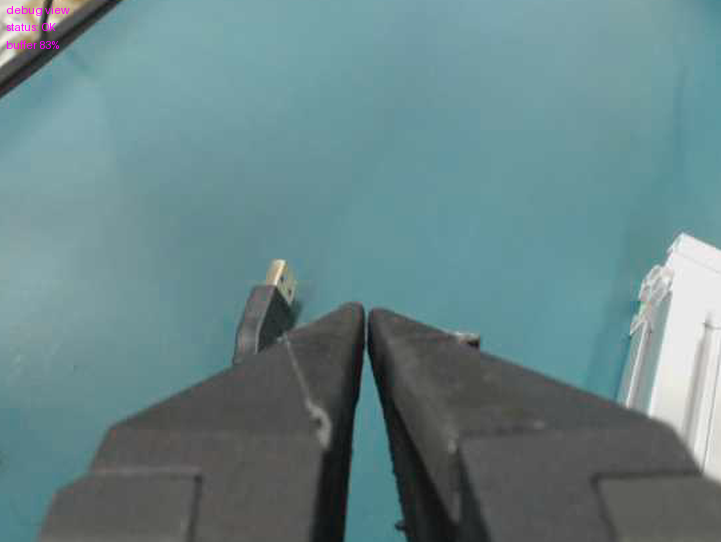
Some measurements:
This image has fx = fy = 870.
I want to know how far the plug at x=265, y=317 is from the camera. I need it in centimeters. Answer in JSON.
{"estimate_cm": 25.0}

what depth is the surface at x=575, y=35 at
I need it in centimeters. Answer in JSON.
{"estimate_cm": 42.0}

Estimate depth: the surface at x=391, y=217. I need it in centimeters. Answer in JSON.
{"estimate_cm": 31.3}

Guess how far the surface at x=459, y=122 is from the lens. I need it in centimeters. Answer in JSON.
{"estimate_cm": 35.7}

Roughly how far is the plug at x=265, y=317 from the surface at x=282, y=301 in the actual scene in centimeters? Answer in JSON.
{"estimate_cm": 1.7}

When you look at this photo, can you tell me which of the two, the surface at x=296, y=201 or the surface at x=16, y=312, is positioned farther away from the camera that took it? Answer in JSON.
{"estimate": "surface at x=296, y=201"}

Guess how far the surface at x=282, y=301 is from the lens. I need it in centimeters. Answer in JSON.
{"estimate_cm": 26.6}

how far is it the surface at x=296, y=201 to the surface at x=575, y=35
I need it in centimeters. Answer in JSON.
{"estimate_cm": 19.0}

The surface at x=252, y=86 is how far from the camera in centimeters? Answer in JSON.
{"estimate_cm": 34.6}

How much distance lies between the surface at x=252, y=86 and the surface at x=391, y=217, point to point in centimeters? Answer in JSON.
{"estimate_cm": 8.3}

